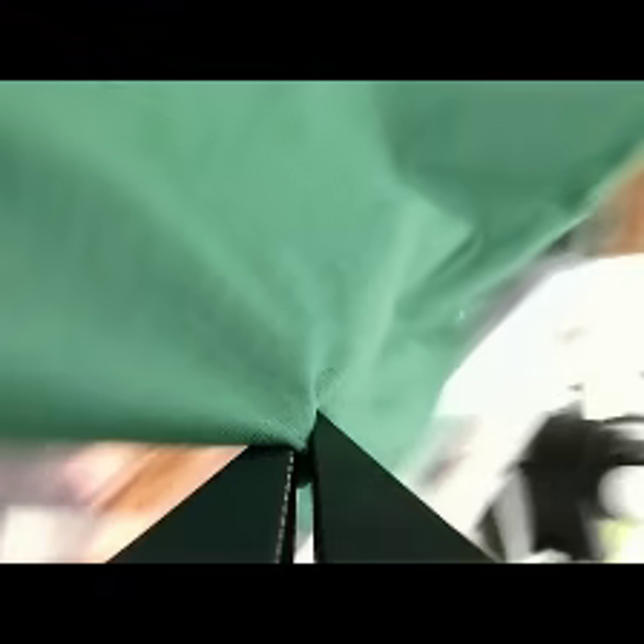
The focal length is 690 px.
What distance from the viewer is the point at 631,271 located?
910mm

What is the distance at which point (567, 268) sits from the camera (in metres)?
0.759

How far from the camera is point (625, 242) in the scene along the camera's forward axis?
0.710m

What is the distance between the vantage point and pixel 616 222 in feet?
2.286

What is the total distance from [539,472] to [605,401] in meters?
0.250

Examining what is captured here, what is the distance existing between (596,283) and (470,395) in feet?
0.996

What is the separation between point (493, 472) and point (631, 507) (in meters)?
0.121

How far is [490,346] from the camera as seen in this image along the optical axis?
2.135ft

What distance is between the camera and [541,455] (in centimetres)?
67.2

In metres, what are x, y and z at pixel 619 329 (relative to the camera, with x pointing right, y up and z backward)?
(0.414, 0.005, -0.895)

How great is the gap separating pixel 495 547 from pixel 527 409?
0.467 ft

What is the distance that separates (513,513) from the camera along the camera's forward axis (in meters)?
0.682

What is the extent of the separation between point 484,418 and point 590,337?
0.257 m

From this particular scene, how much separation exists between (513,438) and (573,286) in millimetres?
205

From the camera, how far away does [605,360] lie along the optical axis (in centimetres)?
86.2

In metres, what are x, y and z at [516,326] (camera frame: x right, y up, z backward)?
(0.214, 0.007, -0.685)

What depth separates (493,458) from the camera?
0.659m

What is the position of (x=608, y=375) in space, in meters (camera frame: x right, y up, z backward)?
(0.388, -0.053, -0.870)
